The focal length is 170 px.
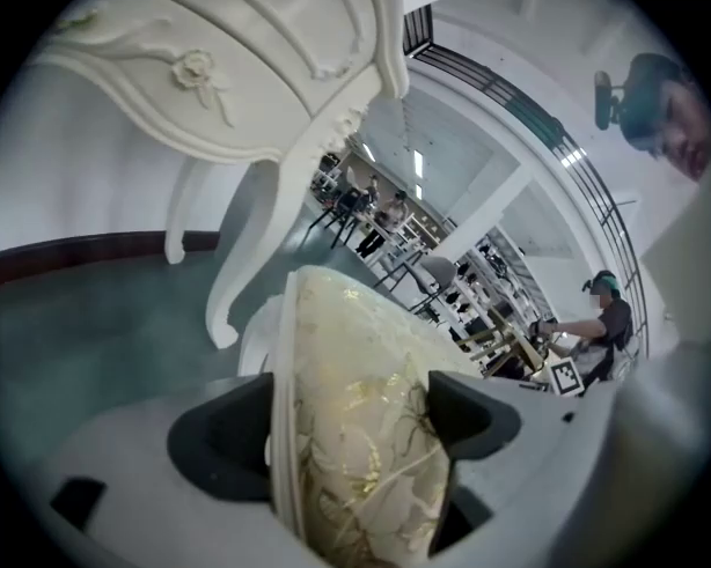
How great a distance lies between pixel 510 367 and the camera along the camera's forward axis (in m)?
1.554

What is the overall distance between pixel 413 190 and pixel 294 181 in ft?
21.038

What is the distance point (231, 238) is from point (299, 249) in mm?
577

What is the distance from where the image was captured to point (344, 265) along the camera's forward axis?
5.805 ft

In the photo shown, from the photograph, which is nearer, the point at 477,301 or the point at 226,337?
the point at 226,337

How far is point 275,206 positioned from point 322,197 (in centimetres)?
520.5

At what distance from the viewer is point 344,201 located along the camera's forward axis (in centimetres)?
168.4

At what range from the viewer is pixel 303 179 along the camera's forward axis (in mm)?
248

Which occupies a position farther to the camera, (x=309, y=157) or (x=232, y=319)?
(x=232, y=319)

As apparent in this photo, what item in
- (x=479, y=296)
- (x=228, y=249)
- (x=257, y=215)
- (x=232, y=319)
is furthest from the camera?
(x=479, y=296)

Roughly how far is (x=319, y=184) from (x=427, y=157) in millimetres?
3120

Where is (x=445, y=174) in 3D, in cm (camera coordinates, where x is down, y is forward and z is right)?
(-283.0, 378.6, 227.9)

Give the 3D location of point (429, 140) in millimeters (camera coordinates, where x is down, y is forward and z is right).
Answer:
(-3167, 3070, 1599)

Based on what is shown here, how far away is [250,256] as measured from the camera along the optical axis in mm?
282

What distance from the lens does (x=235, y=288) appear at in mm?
324

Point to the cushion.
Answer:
(357, 433)

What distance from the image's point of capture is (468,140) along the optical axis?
2146 mm

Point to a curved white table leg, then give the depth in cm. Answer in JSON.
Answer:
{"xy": [247, 248], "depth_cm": 28.1}

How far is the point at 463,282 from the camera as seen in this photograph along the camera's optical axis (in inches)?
84.39
